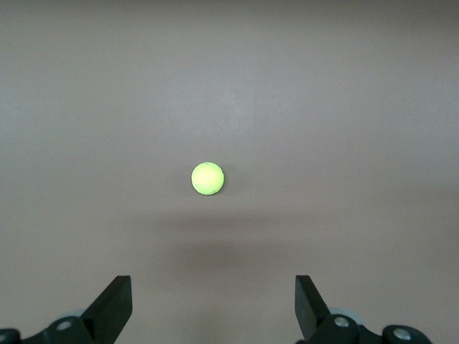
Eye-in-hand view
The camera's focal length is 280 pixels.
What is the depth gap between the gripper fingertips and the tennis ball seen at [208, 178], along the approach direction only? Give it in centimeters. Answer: About 38.9cm.
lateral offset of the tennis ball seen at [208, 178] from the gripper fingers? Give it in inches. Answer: Maybe 1.4in to the left.
